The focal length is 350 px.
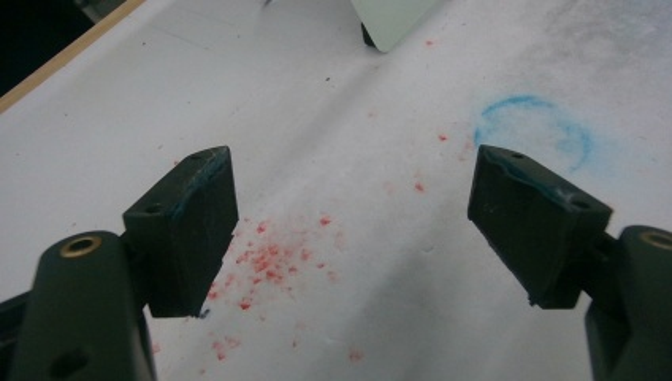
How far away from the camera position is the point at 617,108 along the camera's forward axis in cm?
14.9

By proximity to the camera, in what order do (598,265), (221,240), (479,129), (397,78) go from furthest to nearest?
(397,78) > (479,129) > (221,240) > (598,265)

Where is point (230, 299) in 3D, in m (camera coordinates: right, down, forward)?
(-0.048, 0.049, 0.156)

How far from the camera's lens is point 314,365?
0.432ft

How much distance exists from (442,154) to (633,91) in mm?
86

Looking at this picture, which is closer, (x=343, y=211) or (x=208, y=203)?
(x=208, y=203)

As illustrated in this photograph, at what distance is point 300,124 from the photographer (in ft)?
0.656

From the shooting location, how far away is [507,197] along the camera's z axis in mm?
92

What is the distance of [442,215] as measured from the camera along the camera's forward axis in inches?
5.81

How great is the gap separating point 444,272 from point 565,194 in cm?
6.7

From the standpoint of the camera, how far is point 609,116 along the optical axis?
0.488 ft

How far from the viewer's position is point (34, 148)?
270 millimetres

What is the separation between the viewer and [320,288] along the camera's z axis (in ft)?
0.481

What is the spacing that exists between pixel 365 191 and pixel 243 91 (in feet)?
0.401

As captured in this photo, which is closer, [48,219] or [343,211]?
[343,211]

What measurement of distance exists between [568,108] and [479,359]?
0.118 metres

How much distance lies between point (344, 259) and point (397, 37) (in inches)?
5.58

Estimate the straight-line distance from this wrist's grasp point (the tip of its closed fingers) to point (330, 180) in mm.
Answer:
67

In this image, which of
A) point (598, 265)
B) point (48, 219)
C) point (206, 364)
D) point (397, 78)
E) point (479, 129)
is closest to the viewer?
point (598, 265)

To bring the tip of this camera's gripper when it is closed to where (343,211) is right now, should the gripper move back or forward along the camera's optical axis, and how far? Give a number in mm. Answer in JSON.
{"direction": "forward", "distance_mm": 55}

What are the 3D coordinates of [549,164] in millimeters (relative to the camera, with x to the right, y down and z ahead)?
(91, -11, 146)

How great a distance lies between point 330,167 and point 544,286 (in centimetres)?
11.6

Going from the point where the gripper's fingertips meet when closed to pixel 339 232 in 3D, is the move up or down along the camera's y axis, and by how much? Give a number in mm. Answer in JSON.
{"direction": "down", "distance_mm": 24}

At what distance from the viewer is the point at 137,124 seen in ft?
0.813

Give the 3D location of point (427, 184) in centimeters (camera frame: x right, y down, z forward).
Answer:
(4.1, -0.3, 15.7)

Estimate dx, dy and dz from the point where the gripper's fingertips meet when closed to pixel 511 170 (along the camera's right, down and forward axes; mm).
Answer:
(42, -1, -17)

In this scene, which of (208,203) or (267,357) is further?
(267,357)
